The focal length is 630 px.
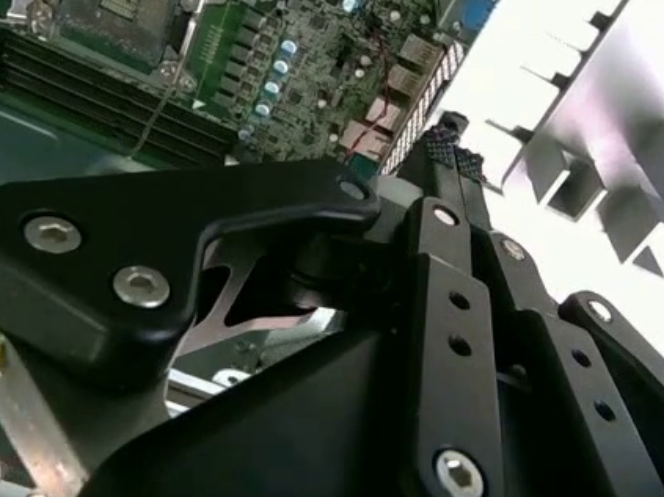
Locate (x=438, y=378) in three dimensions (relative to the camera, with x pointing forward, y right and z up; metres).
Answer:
(0.075, 0.013, -0.016)

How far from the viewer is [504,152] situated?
0.383 meters

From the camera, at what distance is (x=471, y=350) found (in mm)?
83

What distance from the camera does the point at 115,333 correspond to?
0.232 ft

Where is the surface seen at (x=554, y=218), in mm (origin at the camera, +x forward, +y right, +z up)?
(406, 150, 20)

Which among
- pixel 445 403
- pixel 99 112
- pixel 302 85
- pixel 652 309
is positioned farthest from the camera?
pixel 652 309

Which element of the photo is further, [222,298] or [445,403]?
[222,298]

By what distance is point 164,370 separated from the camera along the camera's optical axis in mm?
79

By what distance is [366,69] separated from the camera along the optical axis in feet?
1.117

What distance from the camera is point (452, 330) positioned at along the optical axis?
8.5 centimetres

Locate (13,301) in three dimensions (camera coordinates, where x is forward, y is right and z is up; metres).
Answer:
(0.074, -0.036, -0.006)

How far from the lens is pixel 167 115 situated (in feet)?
1.223

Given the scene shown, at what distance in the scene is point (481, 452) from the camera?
0.067 meters

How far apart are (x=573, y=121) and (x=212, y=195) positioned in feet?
1.045

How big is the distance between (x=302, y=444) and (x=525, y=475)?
29 mm

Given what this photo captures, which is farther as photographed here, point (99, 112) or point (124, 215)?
point (99, 112)

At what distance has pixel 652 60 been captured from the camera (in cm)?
33.4

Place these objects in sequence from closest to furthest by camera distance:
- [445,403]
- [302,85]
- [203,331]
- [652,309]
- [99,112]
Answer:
[445,403] → [203,331] → [302,85] → [99,112] → [652,309]

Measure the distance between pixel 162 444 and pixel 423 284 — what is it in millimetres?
43

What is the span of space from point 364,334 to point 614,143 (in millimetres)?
333

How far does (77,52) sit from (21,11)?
3.3cm

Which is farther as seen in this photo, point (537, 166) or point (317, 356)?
point (537, 166)

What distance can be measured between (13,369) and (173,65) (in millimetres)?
304
